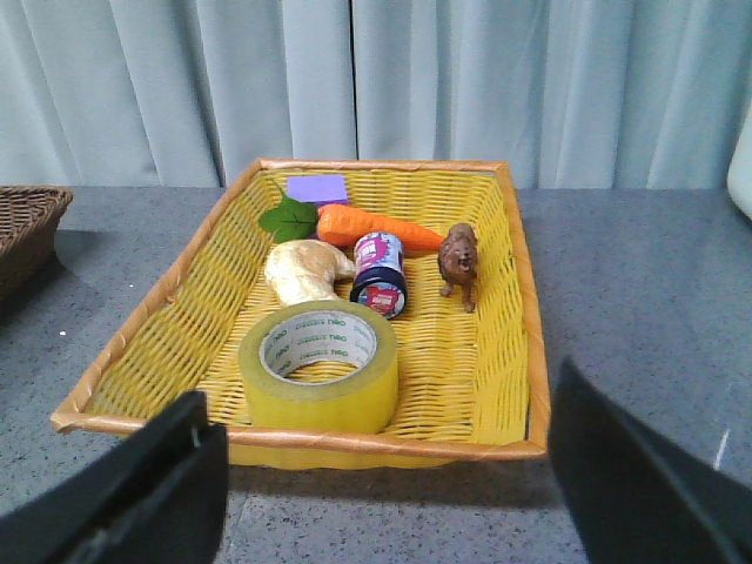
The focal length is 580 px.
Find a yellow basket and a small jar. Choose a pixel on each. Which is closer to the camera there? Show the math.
Yellow basket: at (474, 402), depth ≈ 41.9 cm
Small jar: at (380, 287), depth ≈ 49.1 cm
Depths: 41.9 < 49.1
Closer: yellow basket
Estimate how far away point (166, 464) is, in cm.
9.0
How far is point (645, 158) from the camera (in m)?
0.745
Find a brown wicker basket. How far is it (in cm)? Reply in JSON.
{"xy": [19, 249], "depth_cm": 54.8}
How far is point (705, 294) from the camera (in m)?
0.546
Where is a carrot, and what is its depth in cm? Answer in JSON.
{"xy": [343, 223], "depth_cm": 55.3}
